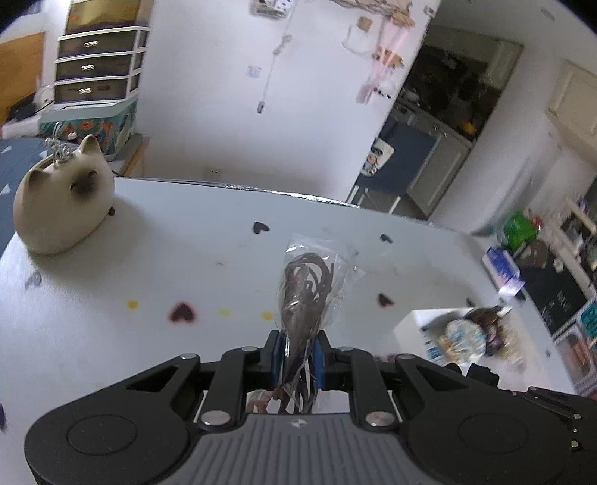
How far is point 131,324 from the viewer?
0.860 feet

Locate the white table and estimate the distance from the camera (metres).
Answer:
[187,269], 0.340 metres

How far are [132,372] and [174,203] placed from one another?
0.286 m

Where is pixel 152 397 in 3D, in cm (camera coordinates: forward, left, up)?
(6.3, 4.0, -3.5)

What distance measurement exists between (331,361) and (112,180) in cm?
41.6

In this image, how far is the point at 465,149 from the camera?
181.5 centimetres

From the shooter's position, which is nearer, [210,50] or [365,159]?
[210,50]

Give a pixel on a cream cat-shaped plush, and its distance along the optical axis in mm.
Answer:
(63, 198), 244 mm

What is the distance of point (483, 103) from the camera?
1638 mm

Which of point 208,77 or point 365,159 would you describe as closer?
point 208,77

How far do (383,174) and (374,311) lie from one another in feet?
4.396

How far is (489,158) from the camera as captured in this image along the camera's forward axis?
1.603 m

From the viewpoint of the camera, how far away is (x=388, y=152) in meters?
1.381

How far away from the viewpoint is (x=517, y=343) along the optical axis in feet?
1.336

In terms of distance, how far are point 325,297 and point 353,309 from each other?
238mm

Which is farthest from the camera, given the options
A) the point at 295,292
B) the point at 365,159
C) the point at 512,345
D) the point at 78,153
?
the point at 365,159

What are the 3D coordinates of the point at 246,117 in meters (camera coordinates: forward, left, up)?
(1.085, 0.231, 0.688)

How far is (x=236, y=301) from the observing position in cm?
33.2

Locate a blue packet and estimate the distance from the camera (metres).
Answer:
[502,265], 0.571 metres

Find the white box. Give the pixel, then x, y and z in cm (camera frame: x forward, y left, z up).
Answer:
(414, 325), at (33.2, -15.0, -6.8)

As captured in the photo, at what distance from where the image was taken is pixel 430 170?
2.240m
